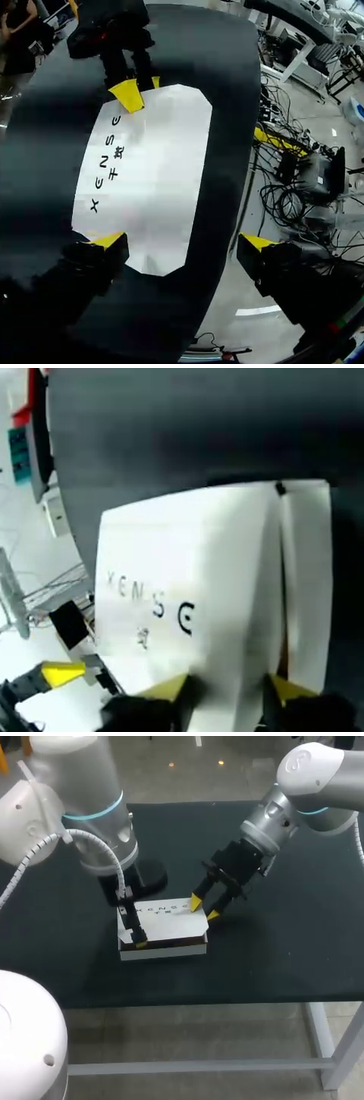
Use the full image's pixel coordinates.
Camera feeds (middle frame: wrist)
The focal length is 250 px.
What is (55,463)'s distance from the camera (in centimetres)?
59.9

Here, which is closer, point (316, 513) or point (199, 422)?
point (316, 513)

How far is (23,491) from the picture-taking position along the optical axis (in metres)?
2.406

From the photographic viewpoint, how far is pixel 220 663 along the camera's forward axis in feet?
0.339

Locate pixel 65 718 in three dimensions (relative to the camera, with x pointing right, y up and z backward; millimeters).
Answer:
(-1928, -2414, -2771)

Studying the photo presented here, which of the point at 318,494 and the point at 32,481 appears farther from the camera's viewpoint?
the point at 32,481

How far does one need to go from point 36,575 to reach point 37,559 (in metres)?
0.196

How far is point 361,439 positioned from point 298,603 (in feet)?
0.258

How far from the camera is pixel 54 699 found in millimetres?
2720

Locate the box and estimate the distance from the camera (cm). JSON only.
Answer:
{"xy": [197, 599], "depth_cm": 11.6}

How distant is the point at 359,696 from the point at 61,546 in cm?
312.5

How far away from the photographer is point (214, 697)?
105 mm

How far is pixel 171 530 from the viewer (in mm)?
136

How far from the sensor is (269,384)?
0.325ft

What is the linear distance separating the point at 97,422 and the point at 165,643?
284mm

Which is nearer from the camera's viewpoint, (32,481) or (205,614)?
(205,614)

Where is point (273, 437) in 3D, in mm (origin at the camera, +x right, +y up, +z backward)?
(44, 59, -111)

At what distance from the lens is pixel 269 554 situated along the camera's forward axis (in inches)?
3.59
